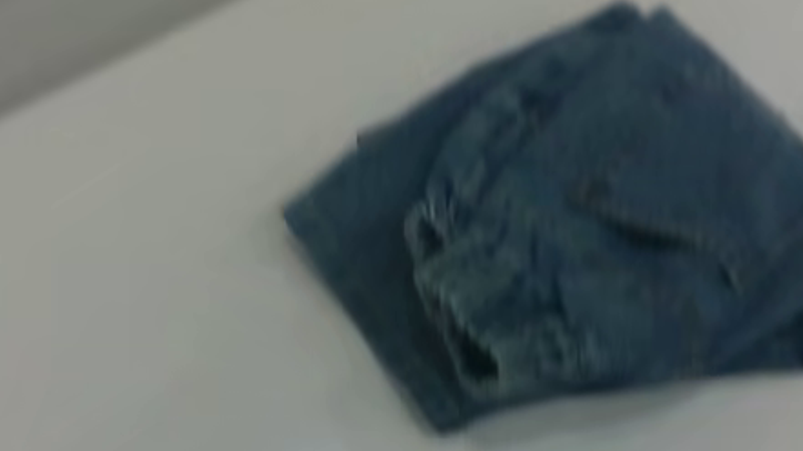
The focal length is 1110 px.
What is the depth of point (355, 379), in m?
0.61
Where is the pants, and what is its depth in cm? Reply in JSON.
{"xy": [620, 208], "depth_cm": 59.1}
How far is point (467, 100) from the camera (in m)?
0.64
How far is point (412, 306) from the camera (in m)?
0.62
